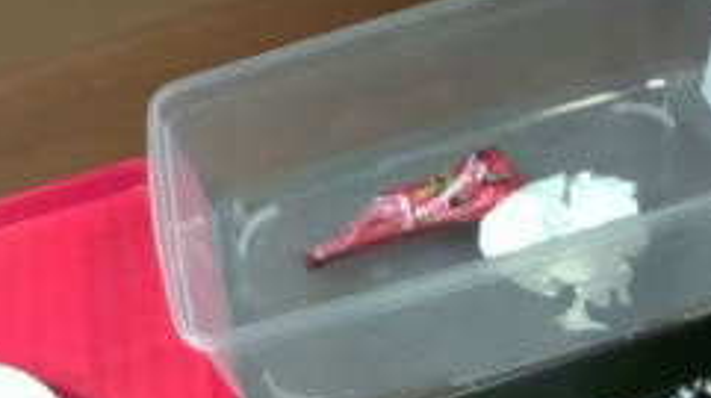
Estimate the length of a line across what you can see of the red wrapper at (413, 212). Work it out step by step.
Actual size ≈ 13.2 cm
Endpoints: (304, 262), (514, 168)
Apparent size = √((514 - 304)² + (262 - 168)²) = 230 px
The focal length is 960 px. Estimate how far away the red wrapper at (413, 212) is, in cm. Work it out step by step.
Depth = focal length × actual size / apparent size = 960 × 13.2 / 230 = 55.1 cm
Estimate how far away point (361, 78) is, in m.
0.541
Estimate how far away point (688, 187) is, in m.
0.537
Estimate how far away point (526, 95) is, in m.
0.575
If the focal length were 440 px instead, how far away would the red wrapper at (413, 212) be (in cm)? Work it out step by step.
Depth = focal length × actual size / apparent size = 440 × 13.2 / 230 = 25.3 cm
